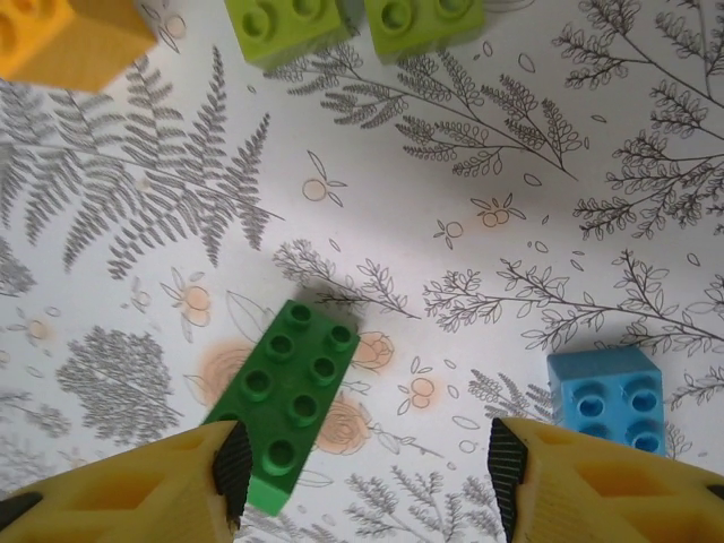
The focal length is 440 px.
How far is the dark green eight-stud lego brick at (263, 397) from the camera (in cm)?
12.6
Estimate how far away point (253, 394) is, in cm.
12.4
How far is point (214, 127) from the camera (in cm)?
15.9
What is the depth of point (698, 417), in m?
0.163
